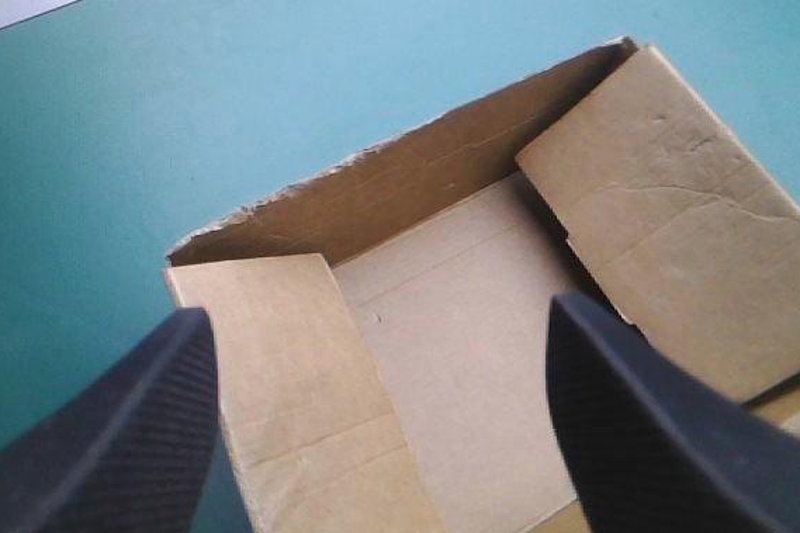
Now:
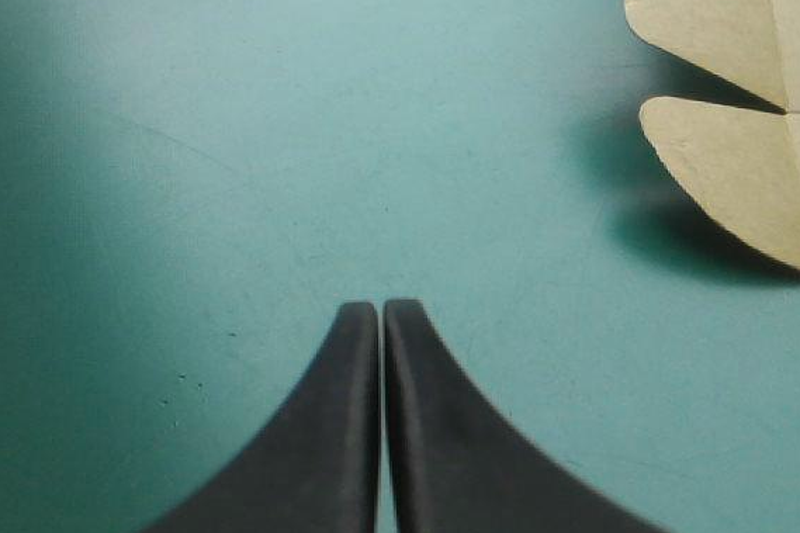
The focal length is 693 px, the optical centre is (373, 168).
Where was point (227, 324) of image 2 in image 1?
out of view
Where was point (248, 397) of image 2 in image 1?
out of view
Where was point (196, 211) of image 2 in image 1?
hidden
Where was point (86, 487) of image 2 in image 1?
out of view
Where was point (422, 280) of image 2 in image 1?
out of view
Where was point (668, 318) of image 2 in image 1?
out of view
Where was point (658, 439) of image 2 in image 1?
out of view
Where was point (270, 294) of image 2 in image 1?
out of view
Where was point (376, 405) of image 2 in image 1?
on the gripper
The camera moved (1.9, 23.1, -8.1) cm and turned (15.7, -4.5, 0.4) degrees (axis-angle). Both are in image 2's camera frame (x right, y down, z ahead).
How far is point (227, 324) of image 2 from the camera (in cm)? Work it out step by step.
Match in image 1: out of view, so can't triangulate
Depth ≈ 35.3 cm
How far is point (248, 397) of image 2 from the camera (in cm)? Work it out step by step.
Match in image 1: out of view, so can't triangulate
Depth ≈ 32.5 cm
